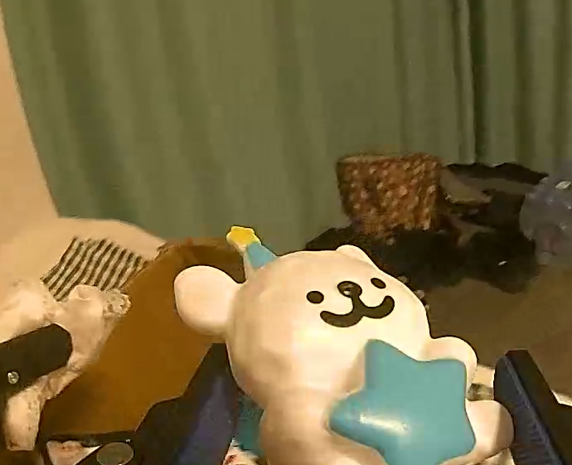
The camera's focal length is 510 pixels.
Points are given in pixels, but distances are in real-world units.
The distance of pixel x=291, y=338 from pixel x=229, y=96 is about 106.7 cm.
The distance of pixel x=43, y=48 from pixel x=218, y=78 is about 39.5 cm.
The distance of pixel x=453, y=403 from pixel x=233, y=137 is about 108.7 cm.
The distance between the lens and pixel x=291, y=338 is 9.1 cm.
Seen from the camera, pixel x=233, y=137 lies at a depth of 113.6 cm.
Comparing pixel x=229, y=96 with pixel x=453, y=403, the nearer to the camera is pixel x=453, y=403.
